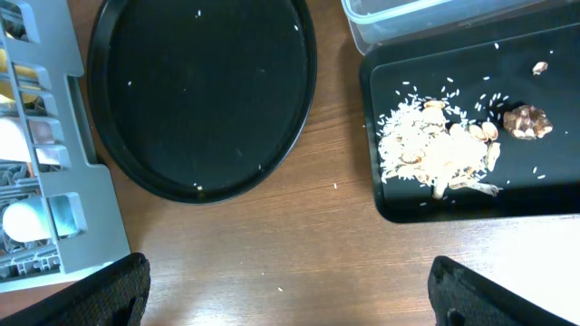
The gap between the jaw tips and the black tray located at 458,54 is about 33cm.
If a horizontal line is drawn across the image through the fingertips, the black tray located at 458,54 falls above it.
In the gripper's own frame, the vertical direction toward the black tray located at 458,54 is up.
